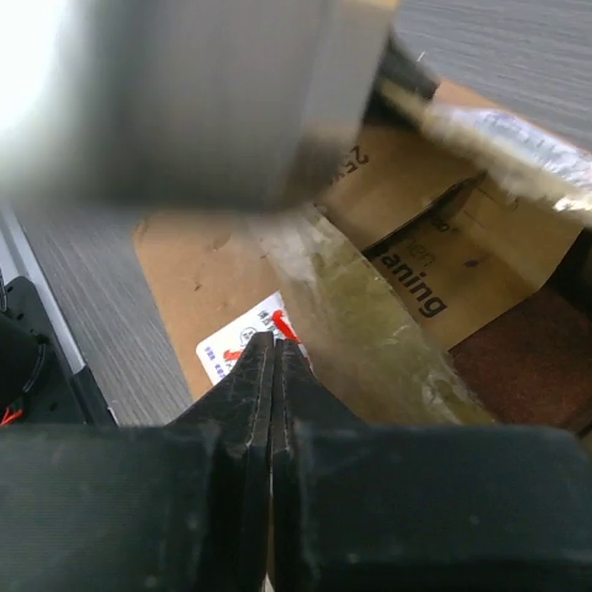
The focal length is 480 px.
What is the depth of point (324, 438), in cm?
3.3
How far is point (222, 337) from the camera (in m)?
0.173
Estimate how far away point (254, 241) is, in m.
0.190
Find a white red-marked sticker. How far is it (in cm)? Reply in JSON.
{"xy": [218, 352], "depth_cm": 16.9}
